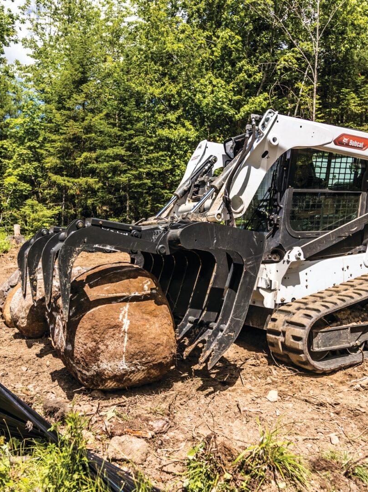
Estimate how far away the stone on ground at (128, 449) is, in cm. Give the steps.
Opposite edges: (108, 445), (148, 453)
Actual size: about 30.9 cm
Apparent size = sqrt((148 - 108)^2 + (453 - 445)^2) = 41 px
Focal length: about 420 px
Depth = focal length * actual size / apparent size = 420 * 30.9 / 41 = 316.5 cm
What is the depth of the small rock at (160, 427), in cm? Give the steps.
Opposite edges: (148, 424), (170, 424)
Actual size: about 18.2 cm
Apparent size = 170 - 148 = 22 px
Depth = focal length * actual size / apparent size = 420 * 18.2 / 22 = 347.5 cm
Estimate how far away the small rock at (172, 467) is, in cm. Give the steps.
Opposite edges: (160, 469), (184, 466)
Actual size: about 16.8 cm
Apparent size = sqrt((184 - 160)^2 + (469 - 466)^2) = 24 px
Depth = focal length * actual size / apparent size = 420 * 16.8 / 24 = 294.0 cm
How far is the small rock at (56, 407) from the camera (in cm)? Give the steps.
Opposite edges: (43, 400), (69, 411)
Actual size: about 24.7 cm
Apparent size = sqrt((69 - 43)^2 + (411 - 400)^2) = 28 px
Depth = focal length * actual size / apparent size = 420 * 24.7 / 28 = 370.5 cm
